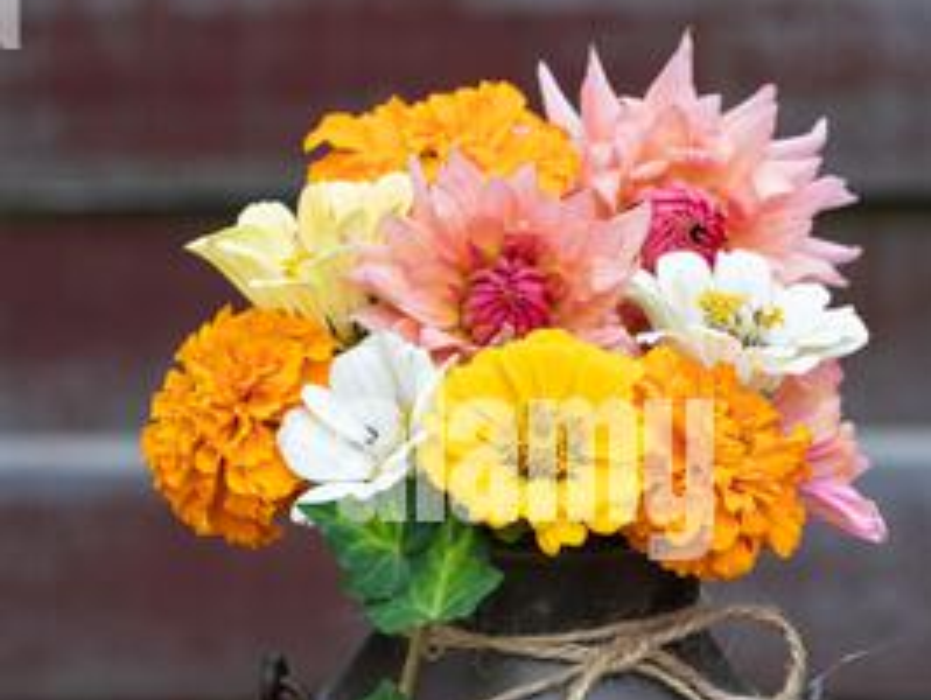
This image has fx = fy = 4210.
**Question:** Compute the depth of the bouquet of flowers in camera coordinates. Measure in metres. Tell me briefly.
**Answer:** Depth: 1.39 m.

